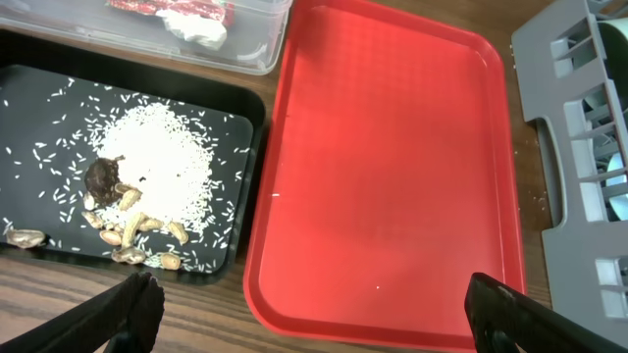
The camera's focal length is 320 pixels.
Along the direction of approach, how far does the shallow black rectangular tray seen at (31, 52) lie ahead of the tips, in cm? 24.8 centimeters
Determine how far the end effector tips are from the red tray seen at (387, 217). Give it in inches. 10.4 inches
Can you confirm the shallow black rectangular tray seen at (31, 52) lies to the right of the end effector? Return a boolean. false
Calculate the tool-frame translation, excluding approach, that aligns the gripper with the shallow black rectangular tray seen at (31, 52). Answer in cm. left: 26.7 centimeters / up: 4.7 centimeters
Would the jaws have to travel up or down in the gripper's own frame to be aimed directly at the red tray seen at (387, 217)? down
